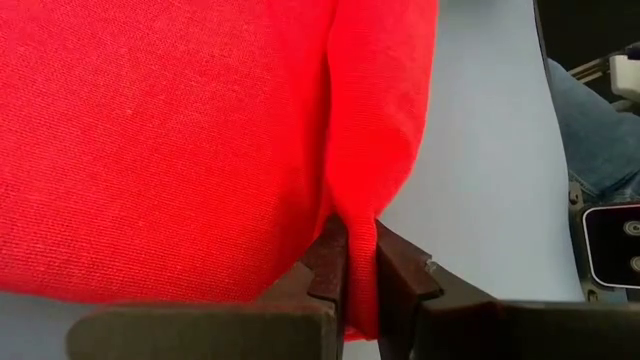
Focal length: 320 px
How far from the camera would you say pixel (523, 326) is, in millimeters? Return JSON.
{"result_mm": 35}
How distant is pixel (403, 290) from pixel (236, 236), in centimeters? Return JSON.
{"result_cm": 5.0}
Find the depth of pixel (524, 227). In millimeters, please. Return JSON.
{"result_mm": 155}
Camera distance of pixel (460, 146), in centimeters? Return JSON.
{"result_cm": 14.4}
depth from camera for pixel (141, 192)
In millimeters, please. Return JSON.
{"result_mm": 82}
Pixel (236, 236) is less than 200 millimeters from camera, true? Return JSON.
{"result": true}
